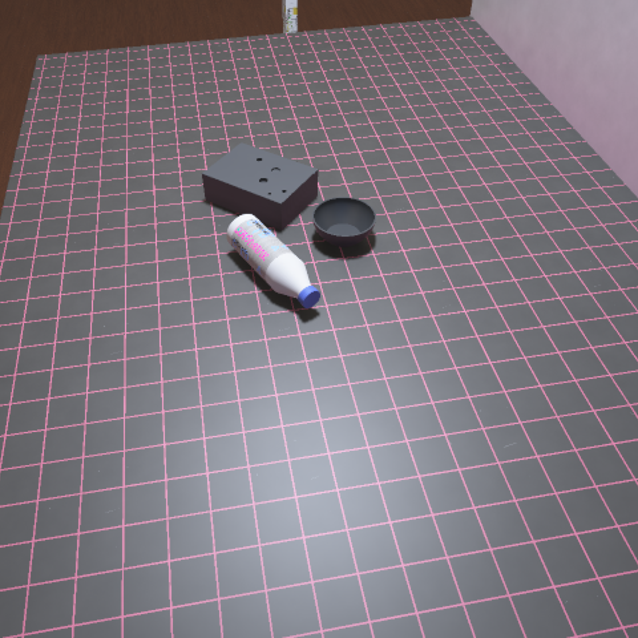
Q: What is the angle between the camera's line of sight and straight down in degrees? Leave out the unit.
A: 43
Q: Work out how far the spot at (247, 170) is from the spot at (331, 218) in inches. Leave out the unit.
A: 6.5
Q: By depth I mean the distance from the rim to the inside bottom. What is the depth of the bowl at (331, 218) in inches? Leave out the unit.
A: 1.5
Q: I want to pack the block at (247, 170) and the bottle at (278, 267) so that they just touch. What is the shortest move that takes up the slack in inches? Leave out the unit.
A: 1.4
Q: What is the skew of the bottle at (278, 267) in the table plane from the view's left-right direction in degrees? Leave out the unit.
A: 54
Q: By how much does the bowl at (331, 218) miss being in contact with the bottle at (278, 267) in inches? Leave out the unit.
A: 2.5
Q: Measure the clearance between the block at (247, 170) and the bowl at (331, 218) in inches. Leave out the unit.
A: 1.6
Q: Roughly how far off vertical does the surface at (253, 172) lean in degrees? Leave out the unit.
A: 90
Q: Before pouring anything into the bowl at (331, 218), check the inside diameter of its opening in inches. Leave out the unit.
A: 3.8
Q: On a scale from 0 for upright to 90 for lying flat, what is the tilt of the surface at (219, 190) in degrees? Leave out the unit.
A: 0
